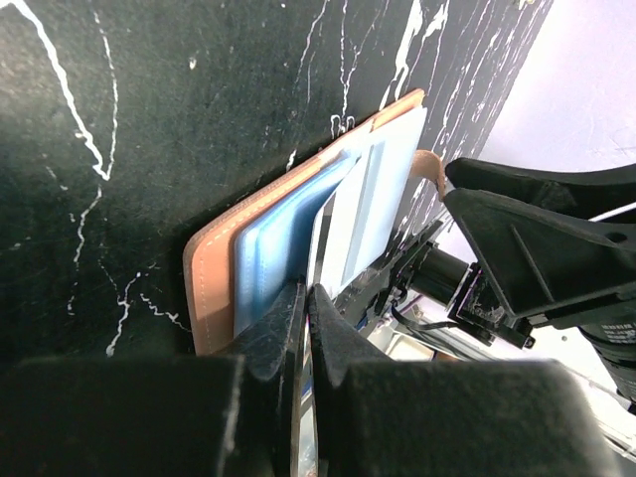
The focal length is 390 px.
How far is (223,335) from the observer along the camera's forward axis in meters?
0.119

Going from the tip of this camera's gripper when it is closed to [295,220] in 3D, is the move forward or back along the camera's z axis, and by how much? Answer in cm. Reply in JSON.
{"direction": "back", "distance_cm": 2.4}

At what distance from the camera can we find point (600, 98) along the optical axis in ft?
1.856

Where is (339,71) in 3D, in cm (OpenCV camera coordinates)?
(0.9, -5.3, 12.1)

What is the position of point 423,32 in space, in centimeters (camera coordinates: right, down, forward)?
(4.9, -9.0, 16.7)

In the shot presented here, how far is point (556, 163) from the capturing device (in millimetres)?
620

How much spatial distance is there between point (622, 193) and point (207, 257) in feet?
0.794

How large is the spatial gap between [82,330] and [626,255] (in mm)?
226

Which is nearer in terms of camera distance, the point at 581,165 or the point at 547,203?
the point at 547,203

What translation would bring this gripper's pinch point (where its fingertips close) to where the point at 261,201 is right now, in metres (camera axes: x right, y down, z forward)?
(-0.012, -0.030, -0.039)

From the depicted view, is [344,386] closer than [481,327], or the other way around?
[344,386]

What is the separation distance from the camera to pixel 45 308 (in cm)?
7.0

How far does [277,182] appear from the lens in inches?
4.57

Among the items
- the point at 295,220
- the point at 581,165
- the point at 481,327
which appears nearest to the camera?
the point at 295,220

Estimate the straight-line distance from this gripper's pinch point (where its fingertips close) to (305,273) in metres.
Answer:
0.007

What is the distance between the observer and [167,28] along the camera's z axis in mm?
65

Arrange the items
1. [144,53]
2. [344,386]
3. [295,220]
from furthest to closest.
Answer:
[295,220]
[144,53]
[344,386]

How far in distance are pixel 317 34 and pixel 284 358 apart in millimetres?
82

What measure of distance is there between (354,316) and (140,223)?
0.968 ft

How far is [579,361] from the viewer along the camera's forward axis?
426 millimetres

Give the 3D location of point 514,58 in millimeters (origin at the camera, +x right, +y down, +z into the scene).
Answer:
(239, -216, 454)

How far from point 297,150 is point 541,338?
1.421ft

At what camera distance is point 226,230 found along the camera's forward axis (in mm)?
99

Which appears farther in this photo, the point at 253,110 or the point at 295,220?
the point at 295,220

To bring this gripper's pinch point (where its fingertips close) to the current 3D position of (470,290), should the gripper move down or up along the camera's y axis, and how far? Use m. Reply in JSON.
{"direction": "down", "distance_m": 0.038}

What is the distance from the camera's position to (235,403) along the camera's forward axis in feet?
0.119

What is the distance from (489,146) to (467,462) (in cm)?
72.0
